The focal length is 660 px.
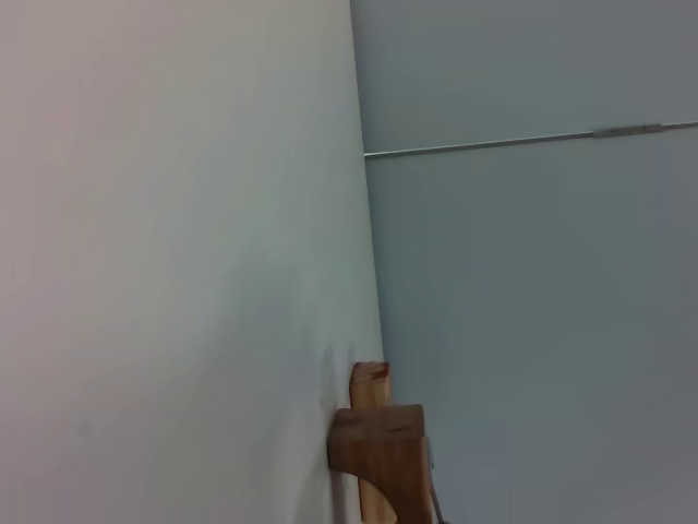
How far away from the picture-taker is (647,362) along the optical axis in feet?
1.66

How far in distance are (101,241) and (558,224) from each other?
18.00 inches

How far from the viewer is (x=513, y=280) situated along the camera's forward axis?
50.5 centimetres

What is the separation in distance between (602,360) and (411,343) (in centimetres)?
14.4

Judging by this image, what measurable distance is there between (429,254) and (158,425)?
1.430ft

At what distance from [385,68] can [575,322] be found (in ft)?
0.78

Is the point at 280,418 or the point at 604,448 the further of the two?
the point at 604,448

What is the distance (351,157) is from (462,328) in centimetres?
19.0

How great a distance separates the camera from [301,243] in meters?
0.20

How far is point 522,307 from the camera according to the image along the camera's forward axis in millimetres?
508

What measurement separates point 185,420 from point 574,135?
43.9cm

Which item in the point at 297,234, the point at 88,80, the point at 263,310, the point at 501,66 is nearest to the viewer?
the point at 88,80

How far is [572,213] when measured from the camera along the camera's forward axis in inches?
19.19

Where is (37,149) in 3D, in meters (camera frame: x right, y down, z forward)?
(-0.028, -0.011, 0.063)

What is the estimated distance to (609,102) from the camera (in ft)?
1.53

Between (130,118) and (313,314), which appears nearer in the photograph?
(130,118)

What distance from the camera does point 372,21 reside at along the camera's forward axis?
1.565 ft

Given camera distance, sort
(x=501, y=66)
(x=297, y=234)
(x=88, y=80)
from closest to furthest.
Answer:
(x=88, y=80), (x=297, y=234), (x=501, y=66)

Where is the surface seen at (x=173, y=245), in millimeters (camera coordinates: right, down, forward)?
(-24, -3, 94)

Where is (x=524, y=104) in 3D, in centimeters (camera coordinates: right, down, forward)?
(12.9, -11.4, 47.4)

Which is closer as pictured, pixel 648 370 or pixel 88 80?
pixel 88 80

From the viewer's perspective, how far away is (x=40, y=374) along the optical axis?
6.0cm

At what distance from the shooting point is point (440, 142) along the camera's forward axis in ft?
1.60
